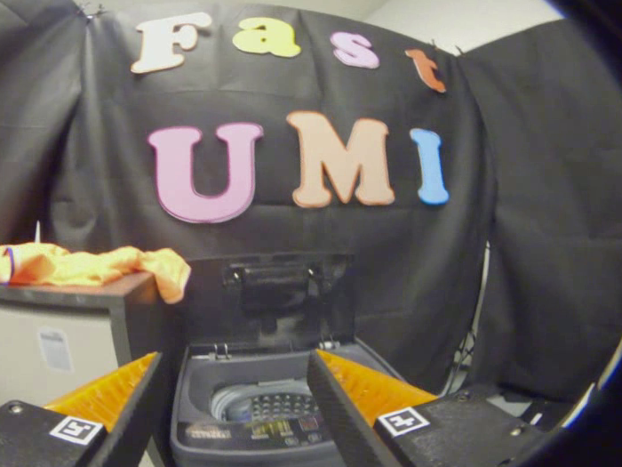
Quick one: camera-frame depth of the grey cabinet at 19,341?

16.7 cm

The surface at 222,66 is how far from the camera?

72.3 cm

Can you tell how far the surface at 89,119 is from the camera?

59.8 cm

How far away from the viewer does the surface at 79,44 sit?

52.9 cm

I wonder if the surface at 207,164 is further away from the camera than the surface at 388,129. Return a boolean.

False

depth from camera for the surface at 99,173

62.9 cm

